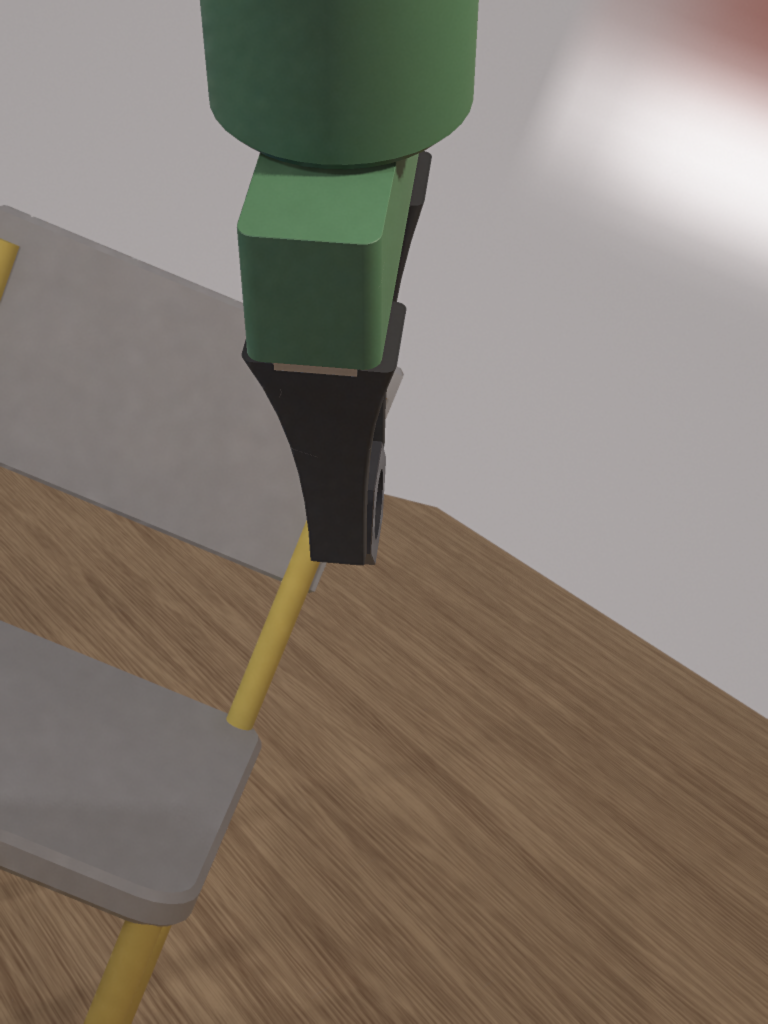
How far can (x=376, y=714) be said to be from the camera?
3.133m

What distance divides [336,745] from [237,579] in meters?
0.955

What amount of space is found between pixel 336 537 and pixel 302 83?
0.441ft

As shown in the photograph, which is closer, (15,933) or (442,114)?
(442,114)

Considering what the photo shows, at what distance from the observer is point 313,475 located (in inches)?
14.22

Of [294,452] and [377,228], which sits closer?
[377,228]

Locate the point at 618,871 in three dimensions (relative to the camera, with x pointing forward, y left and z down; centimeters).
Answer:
(280.8, -45.7, 70.0)

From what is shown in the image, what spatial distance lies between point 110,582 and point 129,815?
2.160m

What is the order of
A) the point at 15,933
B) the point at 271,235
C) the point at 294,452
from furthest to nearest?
the point at 15,933
the point at 294,452
the point at 271,235

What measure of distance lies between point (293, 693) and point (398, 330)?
2765mm

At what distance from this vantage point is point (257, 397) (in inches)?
54.72

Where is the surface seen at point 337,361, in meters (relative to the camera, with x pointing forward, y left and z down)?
(0.305, 0.010, -0.032)

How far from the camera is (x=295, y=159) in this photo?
0.297 m

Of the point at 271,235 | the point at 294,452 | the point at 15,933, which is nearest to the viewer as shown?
the point at 271,235

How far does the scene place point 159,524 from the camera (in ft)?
4.648

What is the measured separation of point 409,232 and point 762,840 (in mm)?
3239

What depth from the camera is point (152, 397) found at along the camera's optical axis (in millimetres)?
1396

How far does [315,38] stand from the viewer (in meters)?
0.276

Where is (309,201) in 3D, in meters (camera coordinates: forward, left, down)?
(0.292, 0.015, -0.063)

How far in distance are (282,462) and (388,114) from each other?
43.87 inches

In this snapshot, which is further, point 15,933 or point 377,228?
point 15,933

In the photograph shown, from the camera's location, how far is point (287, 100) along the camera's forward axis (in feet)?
0.943

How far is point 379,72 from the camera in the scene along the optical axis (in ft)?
0.927
